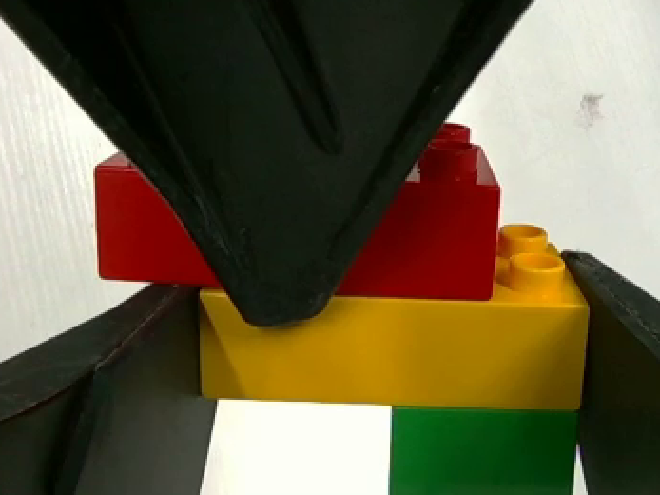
Any idea how far the surface at (415, 406) is from the surface at (601, 200) (centimetres)? Leave out the unit.
Answer:
30.2
Please report the distance between the lens and the surface at (607, 478). Report lengths in centimetres. Leave out the unit.
Answer:
11.3
Distance of the surface at (21, 263) from camera < 20 centimeters?
Answer:
no
I need to know: is the surface at (151, 147) over 6.2 centimeters from the camera?
Answer:
yes
